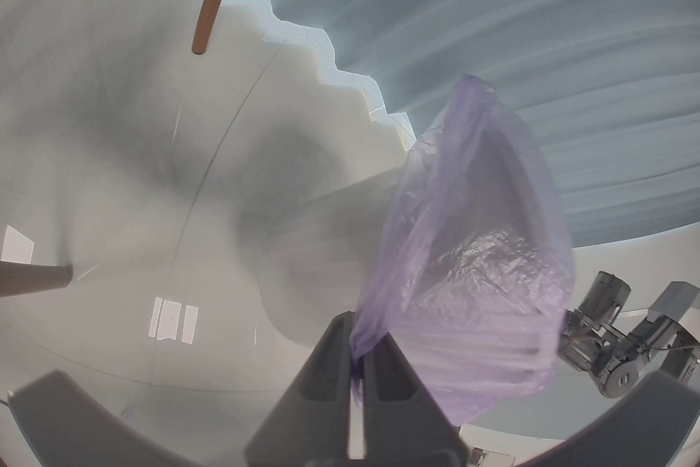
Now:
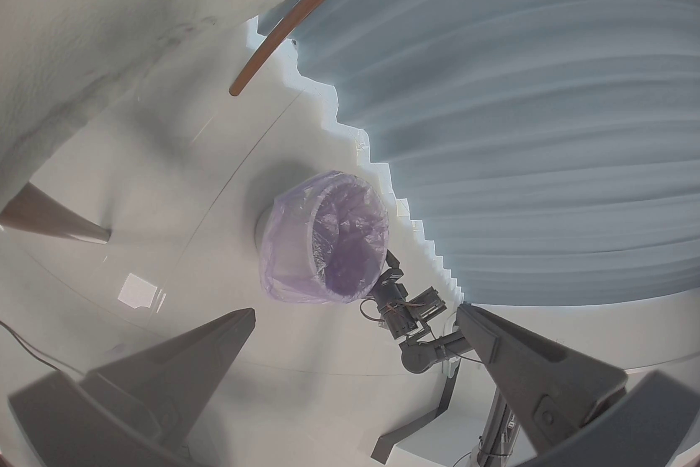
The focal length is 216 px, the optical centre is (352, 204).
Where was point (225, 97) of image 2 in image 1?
[188, 57]
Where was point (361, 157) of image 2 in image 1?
[374, 109]
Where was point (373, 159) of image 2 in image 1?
[390, 110]
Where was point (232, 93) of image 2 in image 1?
[196, 51]
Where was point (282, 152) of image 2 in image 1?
[277, 114]
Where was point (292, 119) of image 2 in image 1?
[280, 72]
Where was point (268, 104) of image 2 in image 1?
[247, 59]
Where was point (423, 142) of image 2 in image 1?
[447, 74]
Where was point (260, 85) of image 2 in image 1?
[231, 39]
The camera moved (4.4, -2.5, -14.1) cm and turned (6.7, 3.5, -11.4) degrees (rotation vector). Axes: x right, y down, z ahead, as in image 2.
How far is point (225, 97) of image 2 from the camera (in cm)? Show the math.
Match in image 1: (188, 57)
Lens distortion: too large to triangulate
Depth by eye ~ 43.8 cm
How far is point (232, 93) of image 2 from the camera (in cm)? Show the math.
Match in image 1: (196, 51)
Lens distortion: too large to triangulate
Depth by eye ~ 44.2 cm
